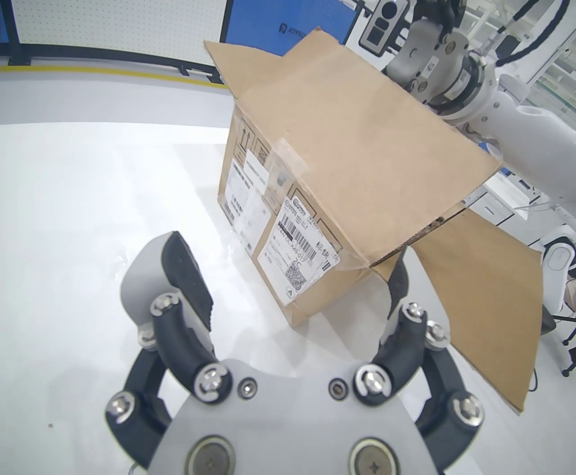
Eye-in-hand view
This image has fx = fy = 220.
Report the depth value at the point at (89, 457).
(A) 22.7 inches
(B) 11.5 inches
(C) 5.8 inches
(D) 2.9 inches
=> C
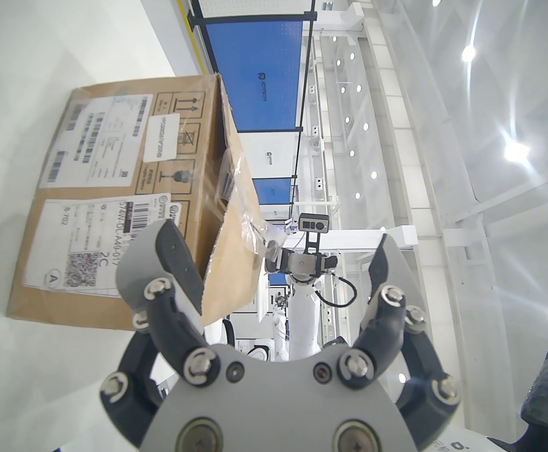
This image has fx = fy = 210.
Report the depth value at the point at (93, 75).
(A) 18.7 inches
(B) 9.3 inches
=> B
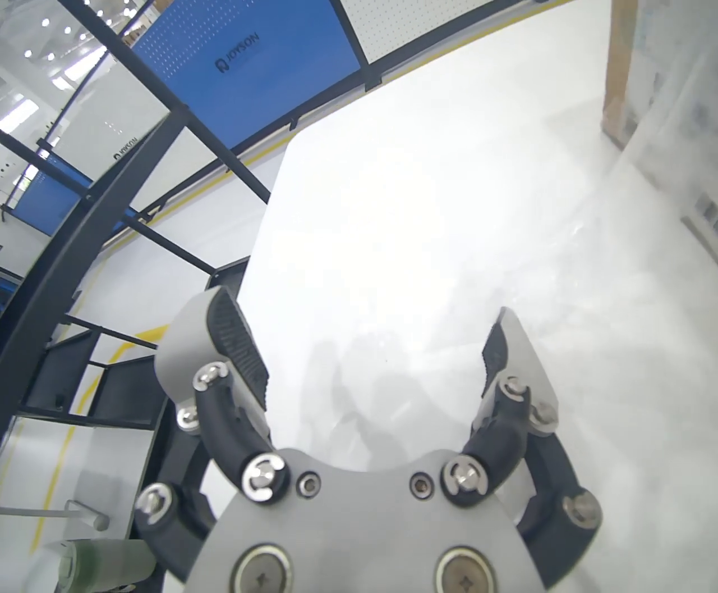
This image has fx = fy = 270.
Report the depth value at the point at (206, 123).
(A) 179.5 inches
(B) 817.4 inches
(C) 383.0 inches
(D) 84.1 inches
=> D
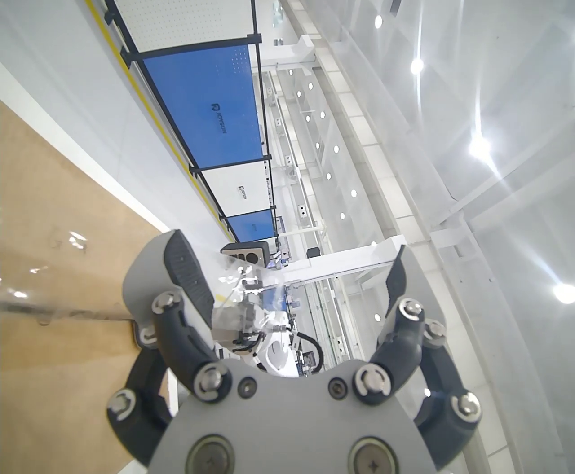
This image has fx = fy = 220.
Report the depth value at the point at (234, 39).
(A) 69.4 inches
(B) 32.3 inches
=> A
